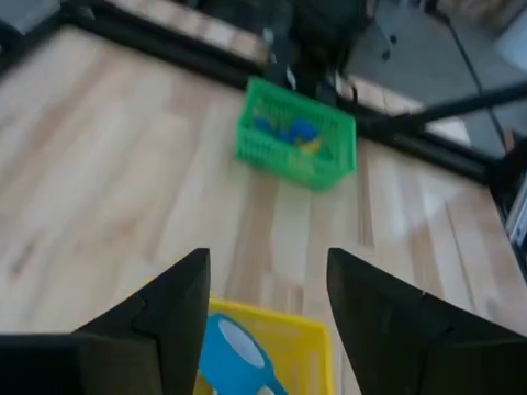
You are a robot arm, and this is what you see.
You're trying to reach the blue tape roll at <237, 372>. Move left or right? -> left
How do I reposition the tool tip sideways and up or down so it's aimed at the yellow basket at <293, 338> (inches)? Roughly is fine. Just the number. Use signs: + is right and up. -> 1, -6
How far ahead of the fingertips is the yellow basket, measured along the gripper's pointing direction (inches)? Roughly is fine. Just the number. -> 6
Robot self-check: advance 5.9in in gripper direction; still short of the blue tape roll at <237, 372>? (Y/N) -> N
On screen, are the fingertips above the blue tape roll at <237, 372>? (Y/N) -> Y
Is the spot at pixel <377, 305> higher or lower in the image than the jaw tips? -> lower
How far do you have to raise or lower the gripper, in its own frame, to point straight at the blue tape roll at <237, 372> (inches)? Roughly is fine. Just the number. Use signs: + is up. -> -5
